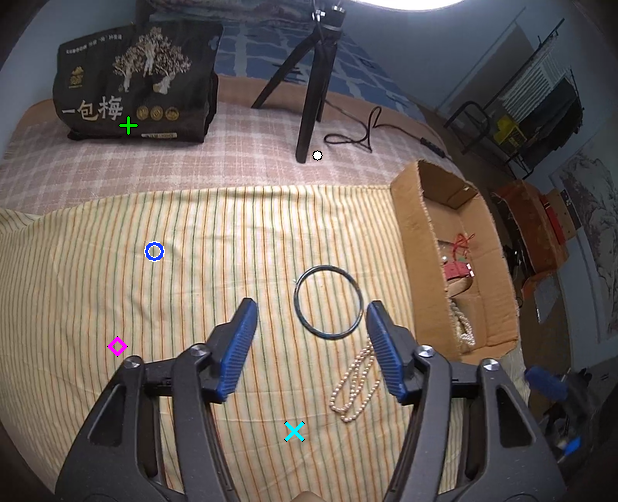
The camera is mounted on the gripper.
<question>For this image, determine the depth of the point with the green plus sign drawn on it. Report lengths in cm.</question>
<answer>About 19.1 cm</answer>
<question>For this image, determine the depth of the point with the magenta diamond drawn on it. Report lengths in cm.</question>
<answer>About 13.2 cm</answer>
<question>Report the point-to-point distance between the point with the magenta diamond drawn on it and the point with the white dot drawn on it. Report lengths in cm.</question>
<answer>About 31.5 cm</answer>
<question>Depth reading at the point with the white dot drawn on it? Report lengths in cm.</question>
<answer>About 30.8 cm</answer>
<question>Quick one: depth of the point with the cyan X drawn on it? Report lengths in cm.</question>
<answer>About 15.3 cm</answer>
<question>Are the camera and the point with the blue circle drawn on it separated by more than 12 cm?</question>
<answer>Yes</answer>
